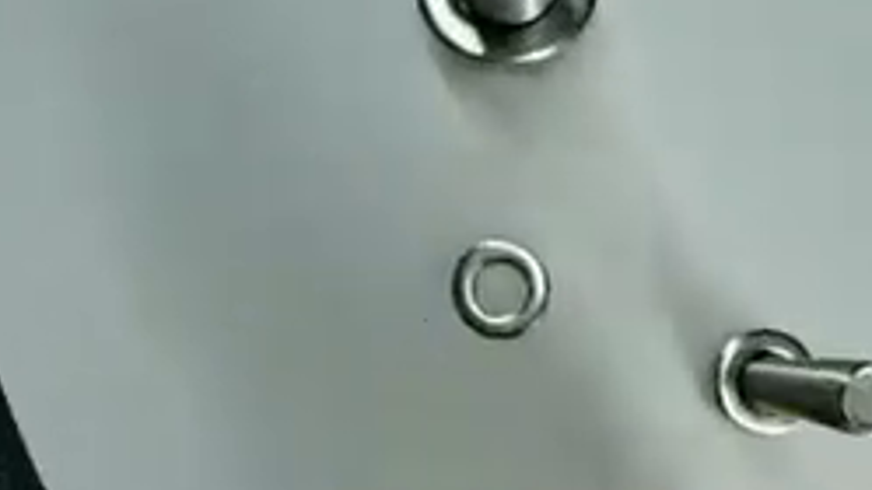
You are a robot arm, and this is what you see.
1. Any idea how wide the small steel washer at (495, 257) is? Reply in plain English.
About 1.9 centimetres, judging by the image.
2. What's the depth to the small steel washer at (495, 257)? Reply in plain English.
The camera is 15.0 centimetres from the small steel washer at (495, 257).
